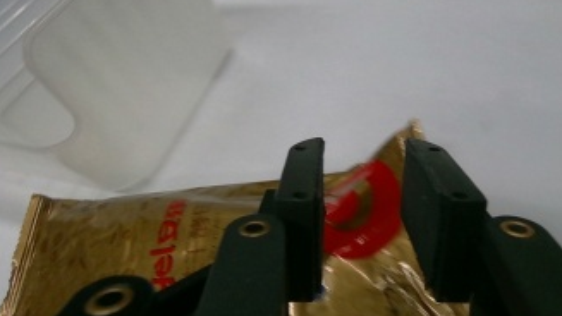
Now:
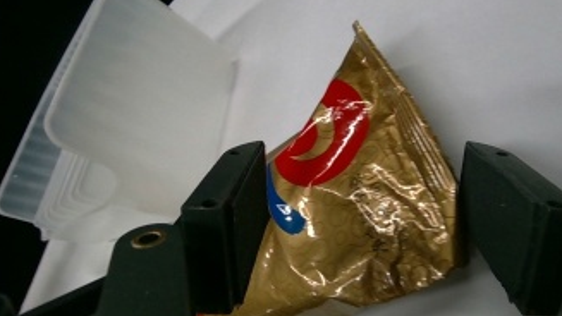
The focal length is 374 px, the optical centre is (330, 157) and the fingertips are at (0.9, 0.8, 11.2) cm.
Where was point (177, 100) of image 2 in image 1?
[166, 67]
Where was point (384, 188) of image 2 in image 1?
[412, 291]
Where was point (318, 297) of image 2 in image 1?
out of view
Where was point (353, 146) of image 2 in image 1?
[384, 236]
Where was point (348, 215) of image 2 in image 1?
[372, 303]
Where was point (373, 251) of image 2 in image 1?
out of view
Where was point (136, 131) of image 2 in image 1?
[114, 81]
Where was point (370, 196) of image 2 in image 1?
[397, 294]
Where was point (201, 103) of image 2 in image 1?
[185, 80]
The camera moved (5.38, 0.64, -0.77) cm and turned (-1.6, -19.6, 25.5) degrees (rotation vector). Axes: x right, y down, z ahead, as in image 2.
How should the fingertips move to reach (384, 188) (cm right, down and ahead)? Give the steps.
Match in image 1: (412, 291)
Lens distortion: small
Without the rotation = (412, 291) rotated by (1.6, 19.6, -25.5) degrees = (618, 215)
Disparity in x = 618 - 384 = 234 px
Pixels from centre = 618 - 330 = 288 px
Depth = (focal length * move right - pixels from centre * move ahead) / disparity = (374 * 5.38 - 288 * (-0.77)) / 234 = (2012.12 - (-221.76)) / 234 = 2233.88 / 234 = 9.5 cm
Right of the camera = (x - centre x) * depth / focal length = (384 - 330) * 9.5 / 374 = 1.4 cm
Down from the camera = (y - centre y) * depth / focal length = (188 - 157) * 9.5 / 374 = 0.8 cm
From the fingertips = (right, down, depth) - fingertips = (1.4, 0.8, 9.5) - (0.9, 0.8, 11.2) = (0.5, 0.0, -1.7) cm
Would the fingertips close on that exact spot? yes
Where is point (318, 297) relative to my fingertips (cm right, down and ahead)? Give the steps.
Match in image 1: out of view, so can't triangulate
Estimated depth: about 9.7 cm
Right of the camera = (x - centre x) * depth / focal length = (318 - 330) * 9.7 / 374 = -0.3 cm
Down from the camera = (y - centre y) * depth / focal length = (297 - 157) * 9.7 / 374 = 3.6 cm
From the fingertips = (right, down, depth) - fingertips = (-0.3, 3.6, 9.7) - (0.9, 0.8, 11.2) = (-1.2, 2.8, -1.5) cm
Would the fingertips close on that exact spot? no
